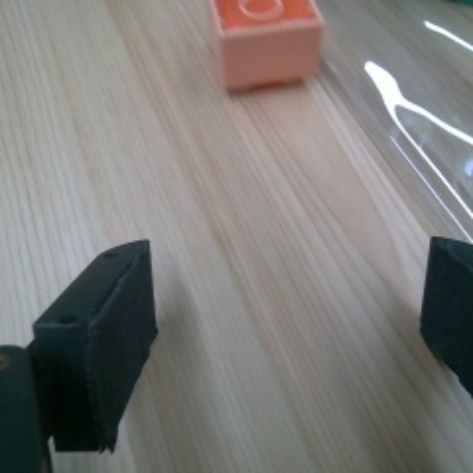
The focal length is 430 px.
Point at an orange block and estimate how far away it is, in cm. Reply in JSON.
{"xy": [267, 30], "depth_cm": 12.2}
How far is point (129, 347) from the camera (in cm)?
7.5
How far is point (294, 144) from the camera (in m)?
0.133
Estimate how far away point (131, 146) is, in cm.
13.3
